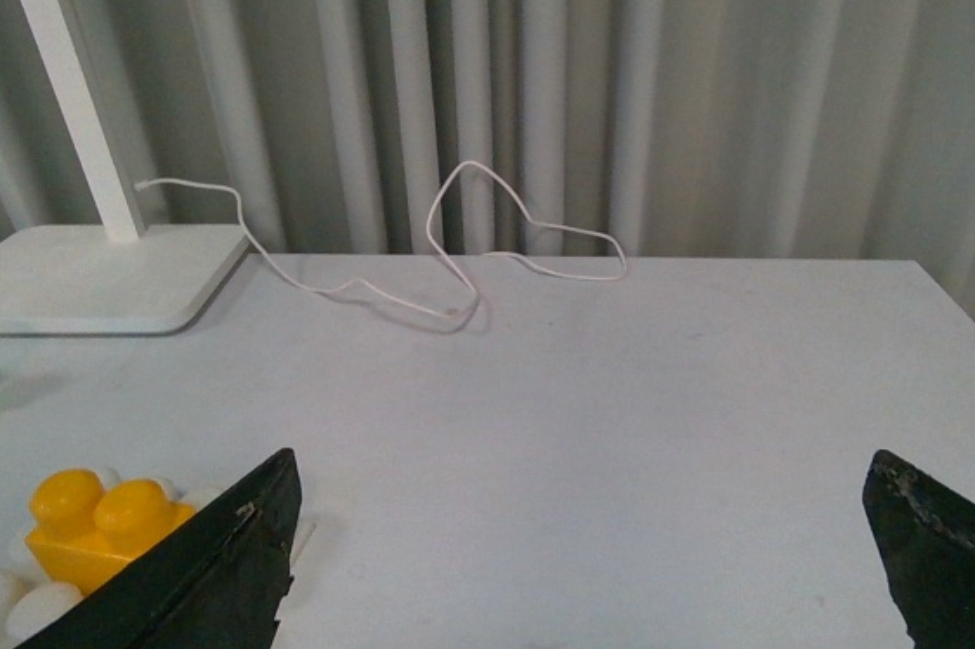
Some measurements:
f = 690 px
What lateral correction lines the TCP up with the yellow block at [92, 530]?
left by 18.3 cm
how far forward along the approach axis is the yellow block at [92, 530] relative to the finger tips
12.5 cm
